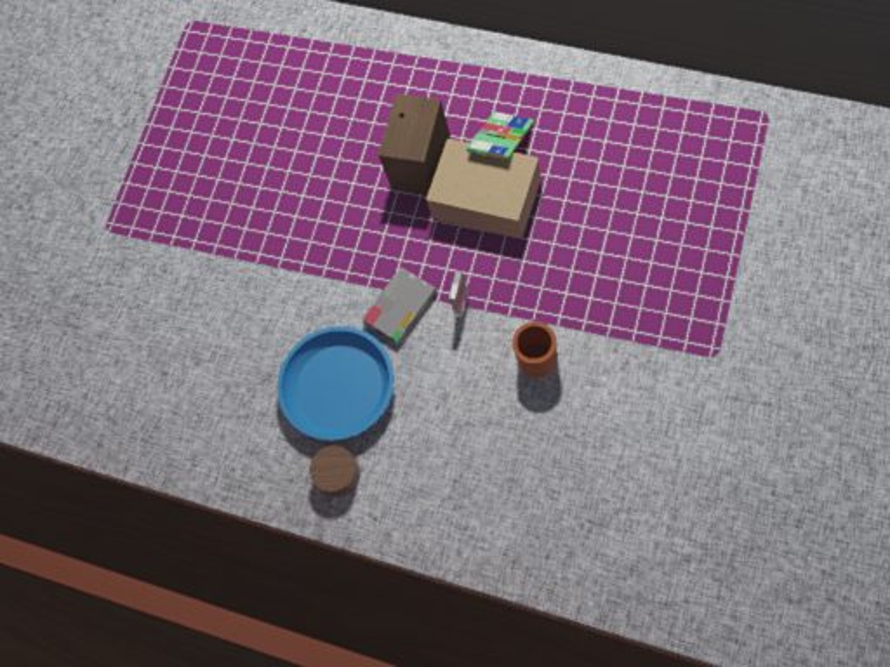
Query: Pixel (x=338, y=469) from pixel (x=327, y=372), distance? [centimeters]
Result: 10.9 cm
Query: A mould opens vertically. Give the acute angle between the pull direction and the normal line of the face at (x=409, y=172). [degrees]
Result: 90°
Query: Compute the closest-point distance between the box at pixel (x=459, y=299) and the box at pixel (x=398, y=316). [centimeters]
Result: 2.5 cm
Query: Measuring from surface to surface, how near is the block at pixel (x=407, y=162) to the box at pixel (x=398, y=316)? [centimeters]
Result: 8.9 cm
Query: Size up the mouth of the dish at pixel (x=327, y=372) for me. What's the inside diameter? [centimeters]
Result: 10.8 cm
